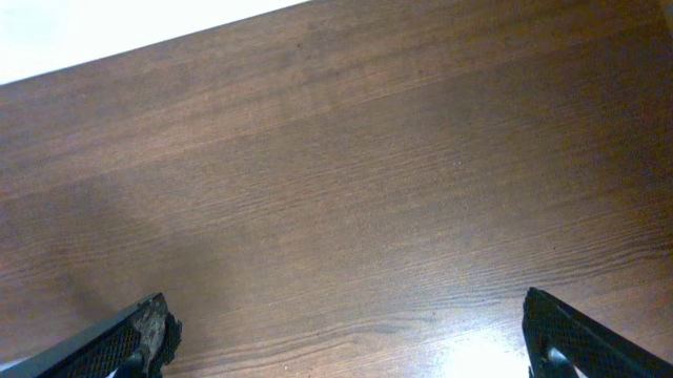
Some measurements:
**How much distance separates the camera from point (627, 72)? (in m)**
0.413

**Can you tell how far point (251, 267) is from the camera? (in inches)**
15.9

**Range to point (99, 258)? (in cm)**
41.1

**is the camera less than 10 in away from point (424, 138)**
no

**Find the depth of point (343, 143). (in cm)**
41.6

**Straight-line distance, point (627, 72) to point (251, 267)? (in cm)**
51.3

